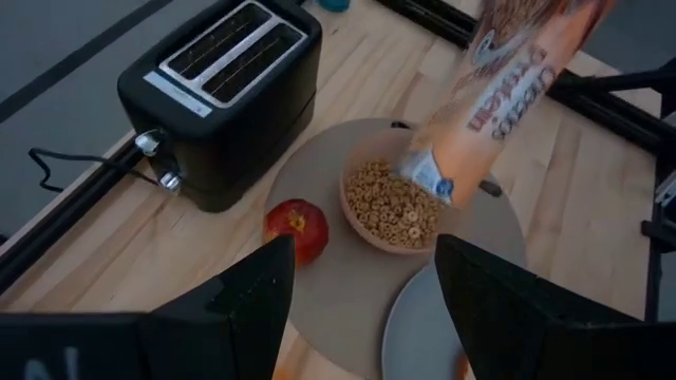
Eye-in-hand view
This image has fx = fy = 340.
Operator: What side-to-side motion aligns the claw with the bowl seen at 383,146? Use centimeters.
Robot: 4.9 cm right, roughly.
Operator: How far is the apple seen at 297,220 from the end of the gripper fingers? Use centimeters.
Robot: Around 26.8 cm to the apple seen at 297,220.
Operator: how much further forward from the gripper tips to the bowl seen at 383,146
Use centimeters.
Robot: Around 37.6 cm forward.
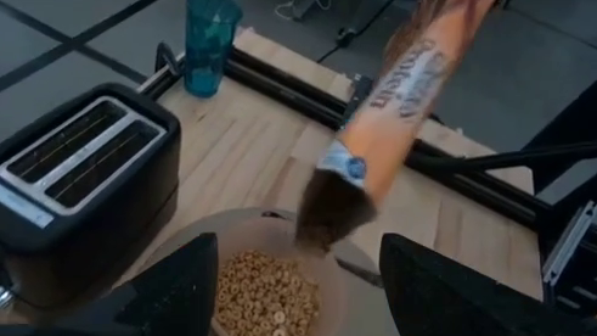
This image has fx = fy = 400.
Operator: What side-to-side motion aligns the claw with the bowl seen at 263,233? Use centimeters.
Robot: 2.0 cm left, roughly.
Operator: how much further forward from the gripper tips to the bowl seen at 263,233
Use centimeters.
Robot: Around 36.4 cm forward.
